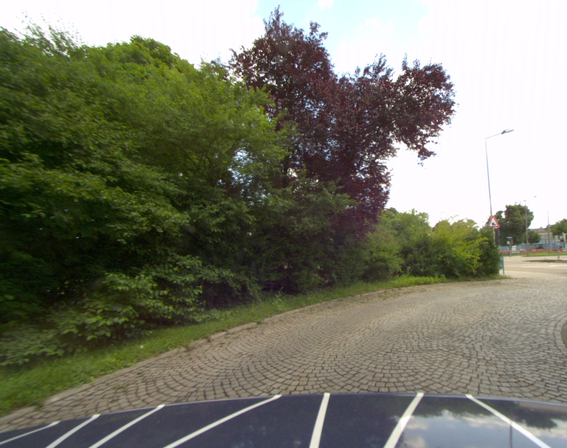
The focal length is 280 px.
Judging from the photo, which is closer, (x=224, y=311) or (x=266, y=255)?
(x=224, y=311)

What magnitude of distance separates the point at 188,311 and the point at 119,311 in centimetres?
159

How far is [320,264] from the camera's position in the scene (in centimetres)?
1090

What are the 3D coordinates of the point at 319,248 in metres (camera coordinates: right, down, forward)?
(1.46, 0.95, 10.54)

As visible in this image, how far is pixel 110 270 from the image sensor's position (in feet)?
18.9

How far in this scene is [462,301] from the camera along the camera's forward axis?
9.10m

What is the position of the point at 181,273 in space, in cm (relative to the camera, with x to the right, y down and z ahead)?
(-225, 117, 670)

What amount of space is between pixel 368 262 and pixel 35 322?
11.3 metres

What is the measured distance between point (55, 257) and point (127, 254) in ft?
3.69

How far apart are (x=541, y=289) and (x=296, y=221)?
11697 millimetres

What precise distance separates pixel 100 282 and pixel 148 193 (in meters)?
1.72

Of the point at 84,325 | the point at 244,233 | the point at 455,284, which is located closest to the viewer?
the point at 84,325

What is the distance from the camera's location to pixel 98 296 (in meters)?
5.49

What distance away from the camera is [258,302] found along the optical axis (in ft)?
29.6

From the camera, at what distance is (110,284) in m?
5.37

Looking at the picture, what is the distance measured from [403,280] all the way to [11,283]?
14.2 m

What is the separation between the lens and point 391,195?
13789 mm

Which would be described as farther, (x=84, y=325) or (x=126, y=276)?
(x=126, y=276)

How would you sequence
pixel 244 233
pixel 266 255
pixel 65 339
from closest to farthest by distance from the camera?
pixel 65 339, pixel 244 233, pixel 266 255

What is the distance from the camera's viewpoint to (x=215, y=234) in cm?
684

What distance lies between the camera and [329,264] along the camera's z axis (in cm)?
1120

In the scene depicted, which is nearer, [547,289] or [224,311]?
[224,311]

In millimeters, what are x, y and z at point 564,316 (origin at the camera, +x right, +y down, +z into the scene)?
(7619, 2456, 6131)
